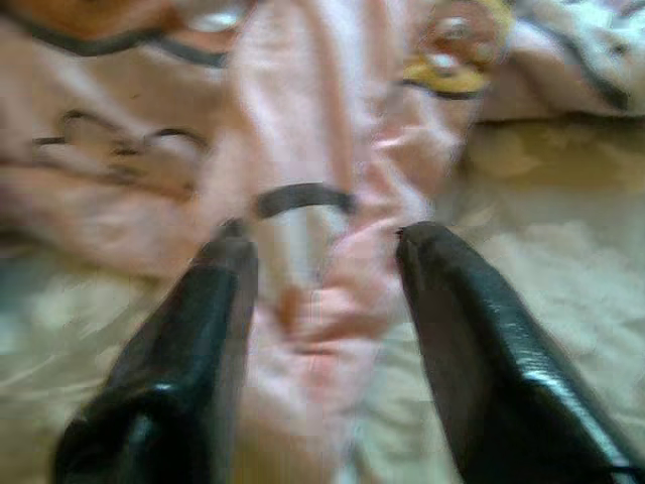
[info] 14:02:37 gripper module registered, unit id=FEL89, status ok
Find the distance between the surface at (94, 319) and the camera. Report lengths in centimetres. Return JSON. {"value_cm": 22.5}
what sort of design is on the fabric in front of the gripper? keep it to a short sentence it has cartoon-like shapes with thick dark outlines printed on it.
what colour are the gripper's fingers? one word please black
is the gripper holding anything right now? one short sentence it doesn't look like it's gripping anything, the fingers are open above some crumpled fabric.
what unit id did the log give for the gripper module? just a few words unit id FEL89
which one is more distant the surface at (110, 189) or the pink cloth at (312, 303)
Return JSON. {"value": "surface at (110, 189)"}
